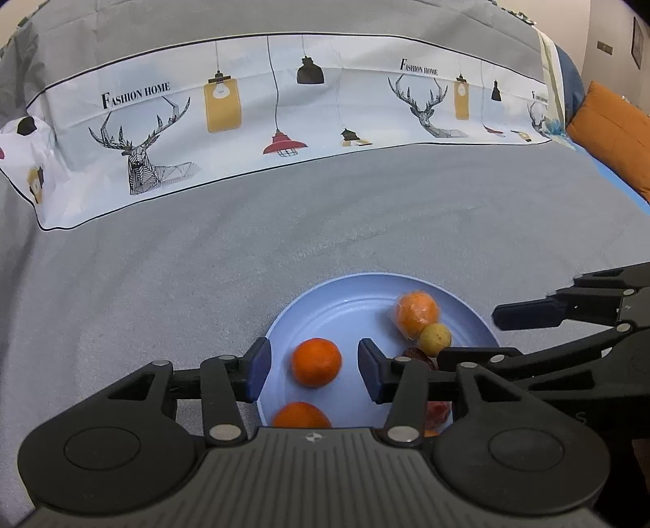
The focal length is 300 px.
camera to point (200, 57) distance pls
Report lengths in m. About 0.409 m
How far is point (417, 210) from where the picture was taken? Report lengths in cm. About 38.8 cm
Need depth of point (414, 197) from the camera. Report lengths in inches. About 16.1 in
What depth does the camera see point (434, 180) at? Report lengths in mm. About 450 mm
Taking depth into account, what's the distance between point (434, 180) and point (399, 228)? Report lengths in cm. About 15.9 cm
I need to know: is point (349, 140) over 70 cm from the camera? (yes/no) No
